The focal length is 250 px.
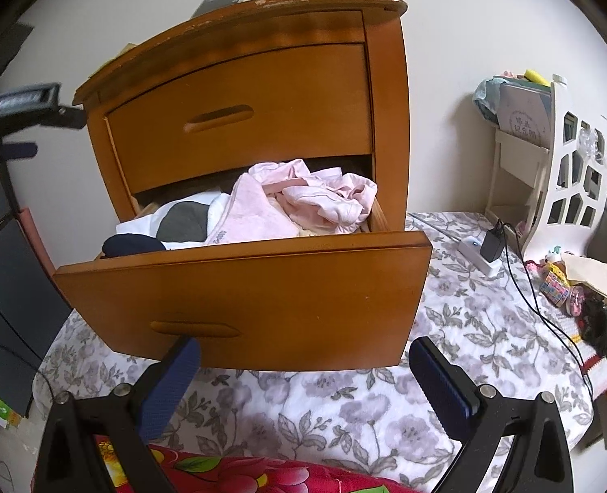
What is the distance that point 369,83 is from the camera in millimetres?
246

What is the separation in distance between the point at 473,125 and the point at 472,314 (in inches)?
21.78

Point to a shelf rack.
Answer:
[558, 172]

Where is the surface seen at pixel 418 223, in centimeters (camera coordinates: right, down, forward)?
(32.2, -6.9, 65.1)

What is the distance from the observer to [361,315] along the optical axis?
175mm

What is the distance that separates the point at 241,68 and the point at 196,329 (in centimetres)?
29.6

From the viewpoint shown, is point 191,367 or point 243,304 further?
point 243,304

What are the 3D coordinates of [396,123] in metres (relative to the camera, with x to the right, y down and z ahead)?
(0.113, -0.153, 0.266)

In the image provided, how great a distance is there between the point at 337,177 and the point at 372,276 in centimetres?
19.6

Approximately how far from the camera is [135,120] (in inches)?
10.67

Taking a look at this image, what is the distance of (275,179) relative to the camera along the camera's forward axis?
0.951ft

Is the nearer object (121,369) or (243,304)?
(243,304)

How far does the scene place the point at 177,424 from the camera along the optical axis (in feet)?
0.911

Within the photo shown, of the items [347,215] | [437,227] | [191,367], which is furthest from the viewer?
[437,227]

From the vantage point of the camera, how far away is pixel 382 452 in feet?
0.744

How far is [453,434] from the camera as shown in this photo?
0.057 m

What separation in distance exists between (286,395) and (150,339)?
0.209 metres

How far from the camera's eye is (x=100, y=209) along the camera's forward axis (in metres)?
0.804
